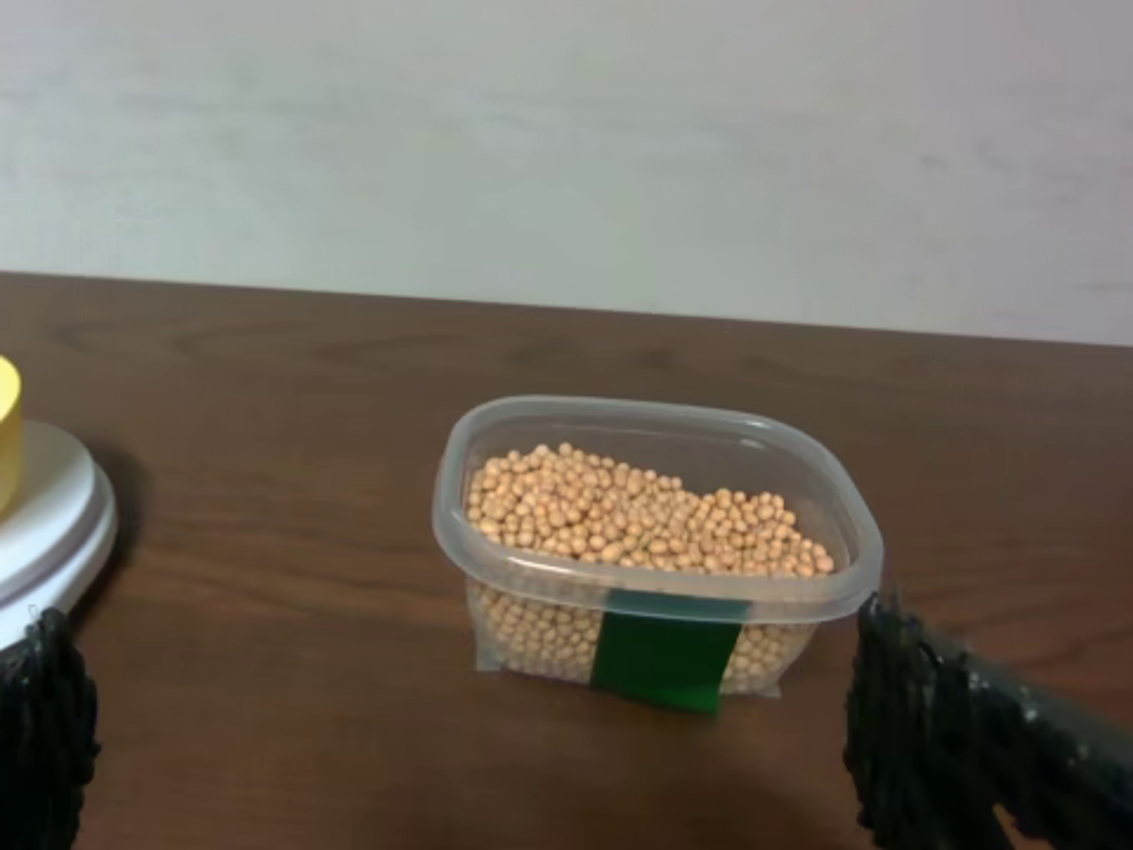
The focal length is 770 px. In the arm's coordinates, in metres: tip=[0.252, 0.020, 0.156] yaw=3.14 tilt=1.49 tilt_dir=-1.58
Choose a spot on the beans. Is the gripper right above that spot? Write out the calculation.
Beans: pixel (652, 508)
Going straight down, the gripper lands: below the image
Offset right in the image ~ 0.078 m
Offset up in the image ~ 0.181 m
Image right, in the arm's axes = (cos(yaw), sin(yaw)) = (cos(3.14), sin(3.14)) = (-1.000, 0.002)
Image up, in the arm's axes = (-sin(yaw), cos(yaw)) = (-0.002, -1.000)
Move = offset right * image right + offset up * image up = 0.078 * (-1.000, 0.002) + 0.181 * (-0.002, -1.000) = (-0.078, -0.181) m
Goal = tip + move = (0.252, 0.020) + (-0.078, -0.181) = (0.174, -0.161) m
Distance to move = sqrt((-0.078)**2 + (-0.181)**2) = 0.197 m
Lined up (within 0.02 m)? 0.197 >= 0.02, so no
